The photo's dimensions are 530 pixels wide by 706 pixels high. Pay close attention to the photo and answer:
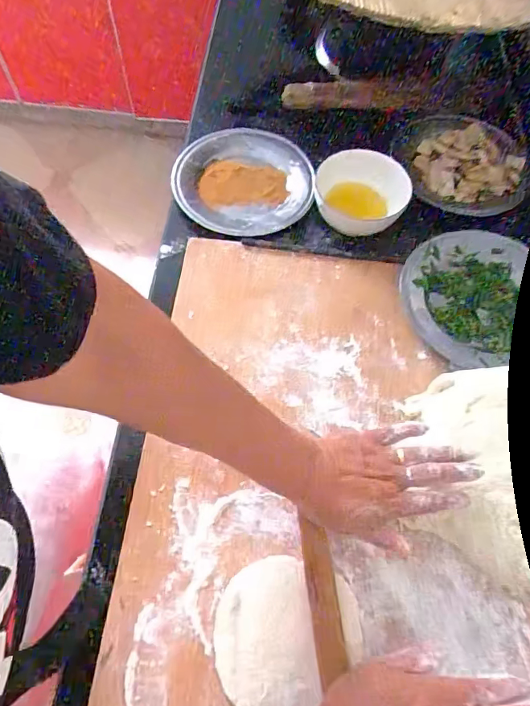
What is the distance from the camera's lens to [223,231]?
0.658 m

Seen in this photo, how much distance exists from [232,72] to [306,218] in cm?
42.3

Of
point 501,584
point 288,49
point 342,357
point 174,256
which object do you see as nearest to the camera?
point 501,584

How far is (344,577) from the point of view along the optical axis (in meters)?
0.449

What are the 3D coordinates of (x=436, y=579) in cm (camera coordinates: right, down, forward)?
(16.7, 22.1, 45.6)

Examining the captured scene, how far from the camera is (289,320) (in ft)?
1.886

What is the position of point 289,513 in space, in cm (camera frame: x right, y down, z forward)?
(2.5, 16.5, 47.6)

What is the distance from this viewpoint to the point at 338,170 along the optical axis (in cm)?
66.2

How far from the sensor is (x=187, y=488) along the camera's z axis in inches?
18.93

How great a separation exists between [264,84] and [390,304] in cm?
55.9

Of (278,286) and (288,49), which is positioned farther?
(288,49)

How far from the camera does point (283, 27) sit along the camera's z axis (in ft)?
2.404

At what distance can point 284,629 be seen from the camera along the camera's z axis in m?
0.421

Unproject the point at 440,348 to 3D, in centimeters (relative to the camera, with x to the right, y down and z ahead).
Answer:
(20.8, -0.5, 55.3)

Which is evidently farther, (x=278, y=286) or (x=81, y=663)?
(x=278, y=286)

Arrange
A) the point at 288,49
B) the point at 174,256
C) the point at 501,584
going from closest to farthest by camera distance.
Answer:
the point at 501,584
the point at 174,256
the point at 288,49

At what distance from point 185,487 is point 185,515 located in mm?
27

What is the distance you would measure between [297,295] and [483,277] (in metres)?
0.253

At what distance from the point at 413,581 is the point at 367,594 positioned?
0.048 meters

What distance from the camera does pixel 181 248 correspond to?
0.647 m

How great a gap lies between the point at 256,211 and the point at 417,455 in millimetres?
415

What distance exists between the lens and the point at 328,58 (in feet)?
2.544
